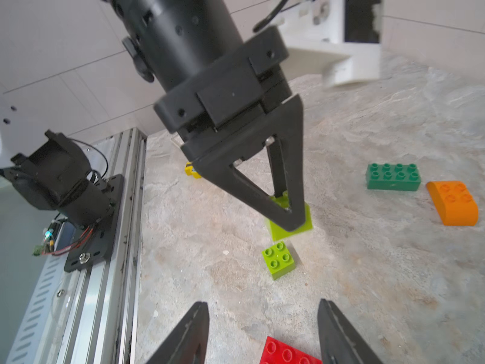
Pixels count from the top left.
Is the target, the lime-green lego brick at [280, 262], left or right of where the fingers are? Confirmed: right.
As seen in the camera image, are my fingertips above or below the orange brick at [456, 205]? The fingertips appear below the orange brick at [456, 205] in the camera image.
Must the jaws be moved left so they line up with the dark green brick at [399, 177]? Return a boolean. false
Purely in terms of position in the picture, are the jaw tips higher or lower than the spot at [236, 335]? The jaw tips are higher in the picture.
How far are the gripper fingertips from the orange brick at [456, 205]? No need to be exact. Close to 28 centimetres.
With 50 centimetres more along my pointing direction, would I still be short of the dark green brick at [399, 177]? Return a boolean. false
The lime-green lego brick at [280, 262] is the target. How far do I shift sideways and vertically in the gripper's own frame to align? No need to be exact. It's 2 centimetres to the right and 10 centimetres down in the gripper's frame.
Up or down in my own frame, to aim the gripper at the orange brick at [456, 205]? To aim directly at the orange brick at [456, 205], the end effector must shift, in its own frame, down.
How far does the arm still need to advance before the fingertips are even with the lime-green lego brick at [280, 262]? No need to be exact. 13 centimetres in the pointing direction.
